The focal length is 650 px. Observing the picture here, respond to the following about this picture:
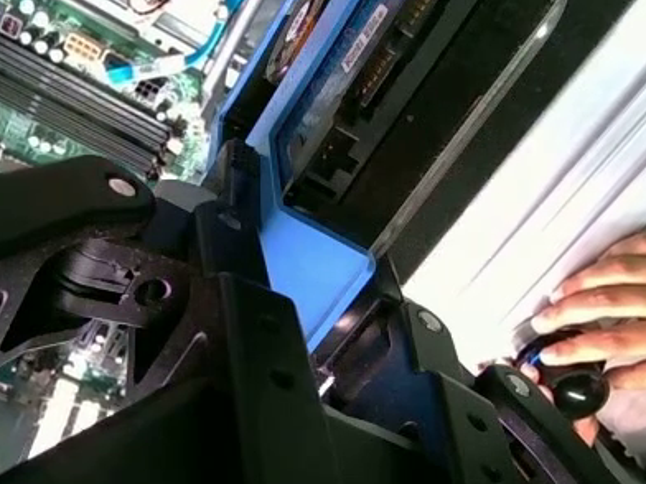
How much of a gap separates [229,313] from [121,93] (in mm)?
314

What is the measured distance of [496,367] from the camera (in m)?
0.125

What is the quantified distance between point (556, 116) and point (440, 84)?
0.309 m

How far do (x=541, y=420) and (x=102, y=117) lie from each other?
1.064ft

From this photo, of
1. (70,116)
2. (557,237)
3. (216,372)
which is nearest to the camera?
(216,372)

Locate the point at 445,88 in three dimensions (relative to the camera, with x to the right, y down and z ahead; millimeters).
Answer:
(25, -32, 141)

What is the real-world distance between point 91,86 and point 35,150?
58 millimetres

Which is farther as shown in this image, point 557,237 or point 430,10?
point 557,237

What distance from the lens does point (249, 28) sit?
23.8cm

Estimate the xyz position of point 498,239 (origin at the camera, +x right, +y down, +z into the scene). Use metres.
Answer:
(0.118, -0.001, 0.459)

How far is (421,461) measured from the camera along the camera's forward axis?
9.3 centimetres

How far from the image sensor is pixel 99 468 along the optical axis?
0.066 m

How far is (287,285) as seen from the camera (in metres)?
0.142

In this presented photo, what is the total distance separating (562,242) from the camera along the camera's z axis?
46.4 cm

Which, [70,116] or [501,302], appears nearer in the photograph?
[70,116]

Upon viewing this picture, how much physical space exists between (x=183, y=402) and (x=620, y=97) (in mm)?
408

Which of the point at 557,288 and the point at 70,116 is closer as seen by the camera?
the point at 70,116

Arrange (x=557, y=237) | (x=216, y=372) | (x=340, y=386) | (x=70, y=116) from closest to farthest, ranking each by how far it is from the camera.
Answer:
(x=216, y=372)
(x=340, y=386)
(x=70, y=116)
(x=557, y=237)

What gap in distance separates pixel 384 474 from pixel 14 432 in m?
0.392

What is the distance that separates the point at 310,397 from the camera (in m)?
0.083

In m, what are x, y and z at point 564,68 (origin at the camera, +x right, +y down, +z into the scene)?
(0.080, -0.058, 0.228)

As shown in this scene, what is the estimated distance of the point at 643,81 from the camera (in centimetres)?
41.6

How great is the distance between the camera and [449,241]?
45.7 cm
